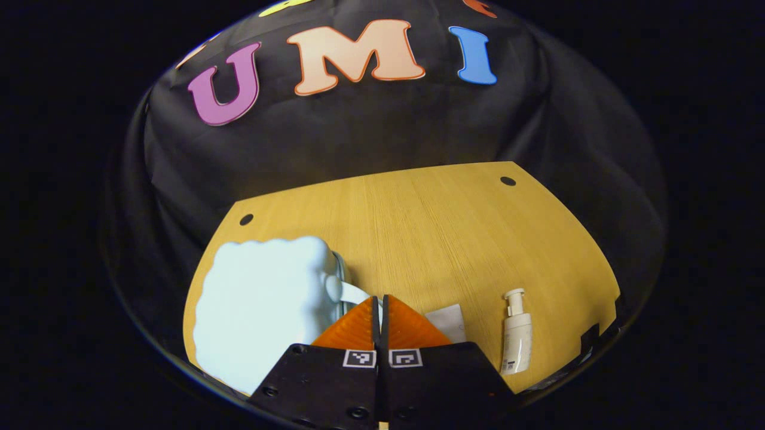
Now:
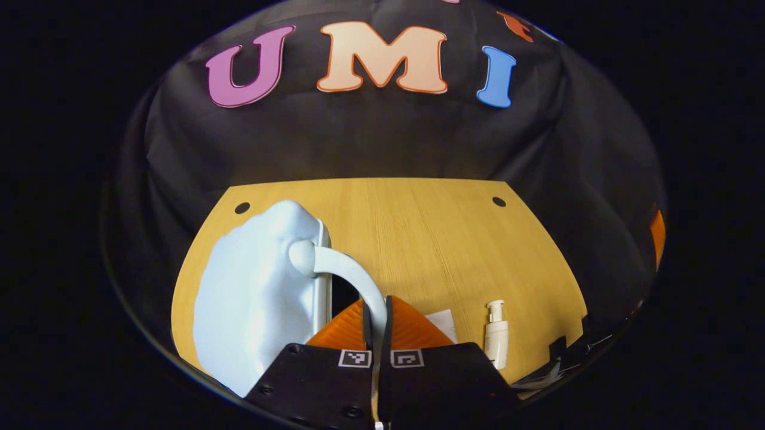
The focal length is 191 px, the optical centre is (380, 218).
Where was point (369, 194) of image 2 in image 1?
[368, 191]
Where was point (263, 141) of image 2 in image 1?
[258, 153]
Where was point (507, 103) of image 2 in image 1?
[492, 79]
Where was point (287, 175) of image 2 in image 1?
[287, 184]
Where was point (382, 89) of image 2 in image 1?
[359, 84]
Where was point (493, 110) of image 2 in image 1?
[480, 88]
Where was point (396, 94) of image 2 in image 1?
[375, 86]
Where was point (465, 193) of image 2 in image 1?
[470, 177]
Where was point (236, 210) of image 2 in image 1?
[241, 222]
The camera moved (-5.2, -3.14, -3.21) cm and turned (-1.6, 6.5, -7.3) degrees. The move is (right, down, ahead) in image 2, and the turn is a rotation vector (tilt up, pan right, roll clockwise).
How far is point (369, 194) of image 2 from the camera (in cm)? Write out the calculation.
Match in image 1: (368, 191)
Lens distortion: small
With the camera's turn undone = (368, 191) rotated by (1.6, -6.5, 7.3) degrees = (350, 182)
Parallax in x = 350 - 369 = -19 px
Pixels from centre = 350 - 380 = -30 px
Depth = (focal length * move right - pixels from centre * move ahead) / parallax = (191 * (-5.2) - (-30) * (-3.21)) / (-19) = (-993.2 - 96.3) / (-19) = -1089.5 / (-19) = 57.3 cm
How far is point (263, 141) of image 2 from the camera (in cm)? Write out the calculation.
Match in image 1: (258, 153)
Lens distortion: too large to triangulate
Estimated depth ~ 49.6 cm
